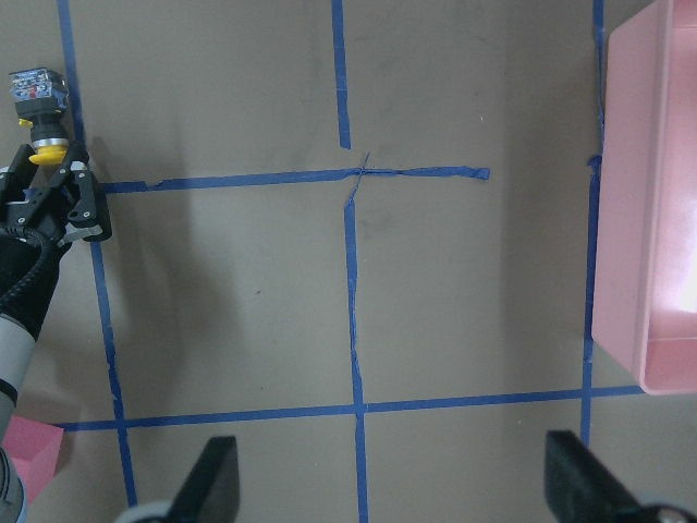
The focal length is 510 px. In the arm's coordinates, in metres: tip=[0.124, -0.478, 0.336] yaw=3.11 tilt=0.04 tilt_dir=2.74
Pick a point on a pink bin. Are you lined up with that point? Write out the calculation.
Pink bin: pixel (645, 311)
Where the gripper would land: (354, 282)
Error right in the image ≈ 0.229 m
Error up in the image ≈ -0.015 m
Image right, in the arm's axes = (cos(yaw), sin(yaw)) = (cos(3.11), sin(3.11)) = (-1.000, 0.032)
Image up, in the arm's axes = (-sin(yaw), cos(yaw)) = (-0.032, -1.000)
Move = error right × image right + error up × image up = 0.229 × (-1.000, 0.032) + (-0.015) × (-0.032, -1.000) = (-0.229, 0.022) m
Goal = tip + move = (0.124, -0.478) + (-0.229, 0.022) = (-0.105, -0.456) m
Length of the move = √((-0.229)² + 0.022²) = 0.230 m
Lined up (within 0.02 m)? 0.230 ≥ 0.02, so no
